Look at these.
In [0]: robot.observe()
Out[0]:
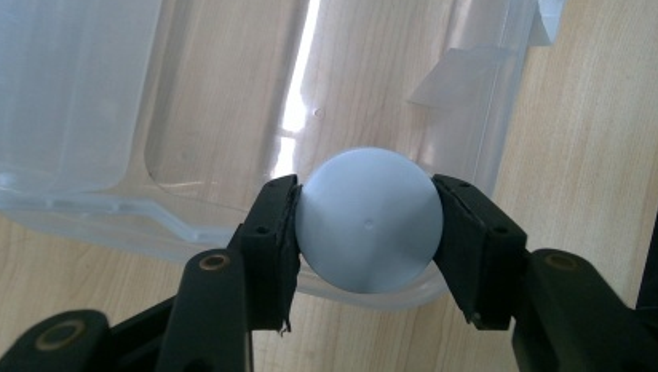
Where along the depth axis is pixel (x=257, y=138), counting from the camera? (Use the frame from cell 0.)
0.22 m
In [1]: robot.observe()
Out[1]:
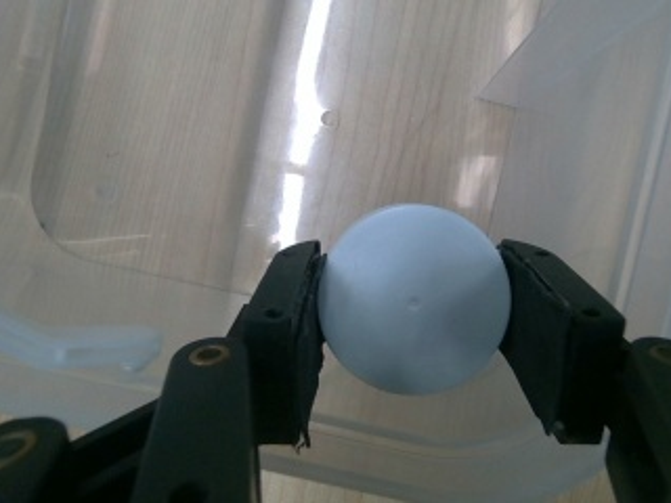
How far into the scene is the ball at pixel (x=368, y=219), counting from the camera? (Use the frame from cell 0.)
0.08 m
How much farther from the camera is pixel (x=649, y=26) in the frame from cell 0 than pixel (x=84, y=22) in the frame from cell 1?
0.04 m
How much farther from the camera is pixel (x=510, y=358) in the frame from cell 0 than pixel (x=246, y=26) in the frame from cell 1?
0.05 m
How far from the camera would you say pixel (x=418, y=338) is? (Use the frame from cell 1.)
0.08 m
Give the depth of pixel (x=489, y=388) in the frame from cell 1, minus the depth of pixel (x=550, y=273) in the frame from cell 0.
0.11 m
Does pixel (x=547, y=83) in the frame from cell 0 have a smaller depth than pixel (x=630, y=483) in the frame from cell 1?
No
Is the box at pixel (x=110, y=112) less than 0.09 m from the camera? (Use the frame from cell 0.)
No
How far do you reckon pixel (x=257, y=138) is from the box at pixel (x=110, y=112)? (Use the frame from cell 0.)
0.10 m
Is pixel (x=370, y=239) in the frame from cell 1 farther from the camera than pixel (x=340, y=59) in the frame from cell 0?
No
